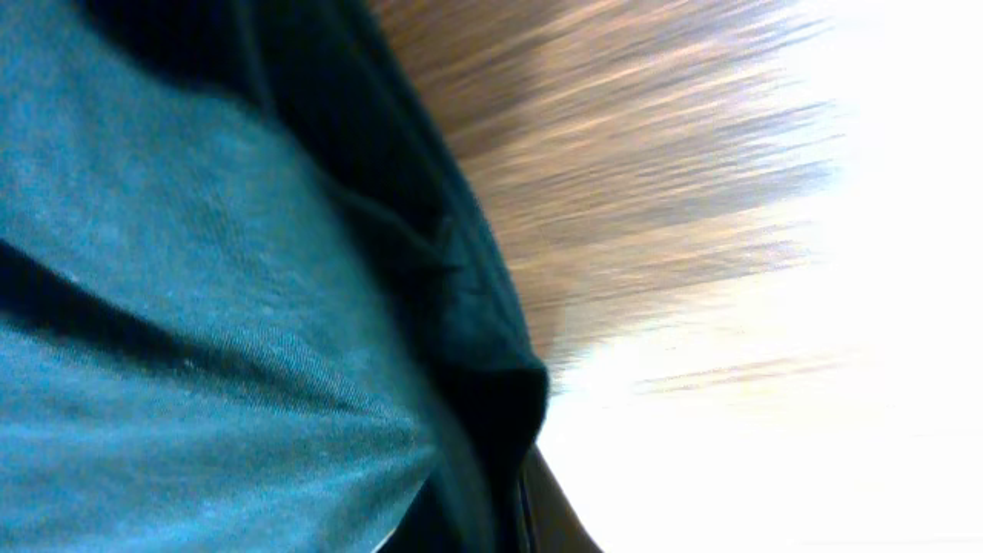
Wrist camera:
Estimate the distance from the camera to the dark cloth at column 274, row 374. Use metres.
about 0.102 meters
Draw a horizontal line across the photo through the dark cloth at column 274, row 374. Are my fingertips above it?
no
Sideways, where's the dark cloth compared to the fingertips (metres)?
left: 0.043 meters
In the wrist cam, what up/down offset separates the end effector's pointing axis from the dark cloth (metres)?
up: 0.010 meters
